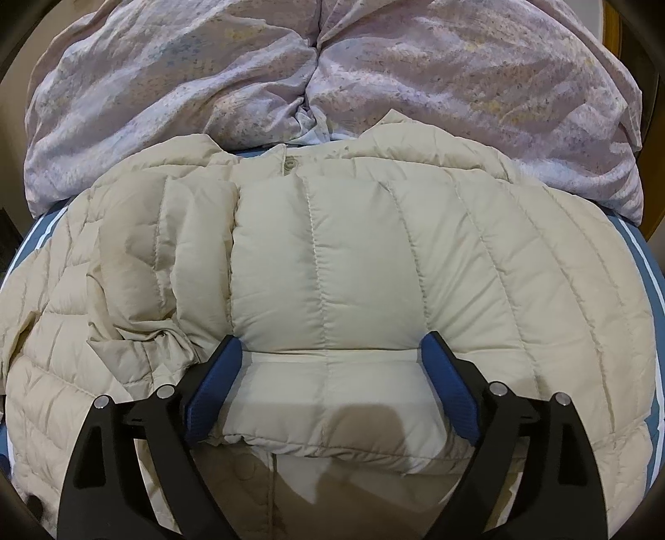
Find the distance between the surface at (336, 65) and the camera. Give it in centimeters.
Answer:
20
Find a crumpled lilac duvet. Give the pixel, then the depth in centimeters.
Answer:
(332, 70), 20 cm
